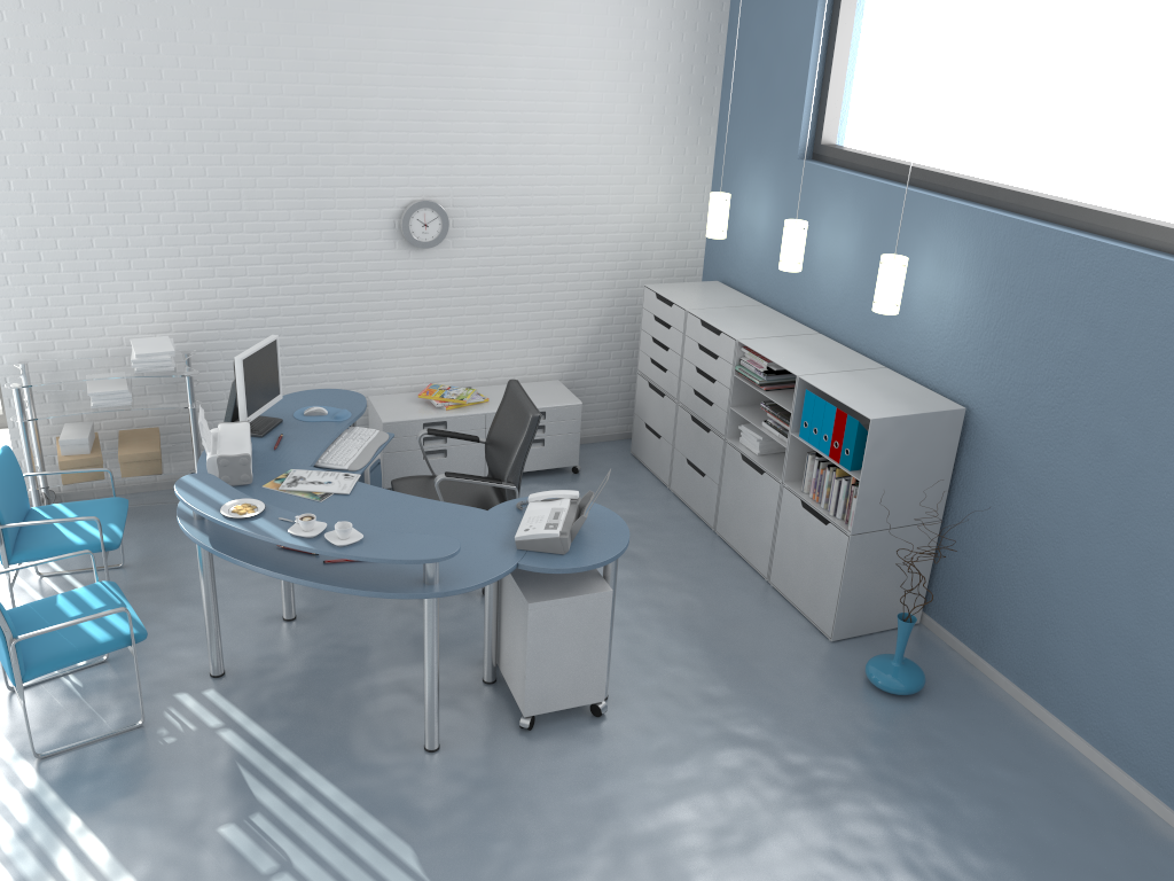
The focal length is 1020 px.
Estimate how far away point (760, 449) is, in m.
5.489
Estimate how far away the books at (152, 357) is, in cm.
536.4
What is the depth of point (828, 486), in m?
4.804
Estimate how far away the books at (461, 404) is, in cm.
614.1
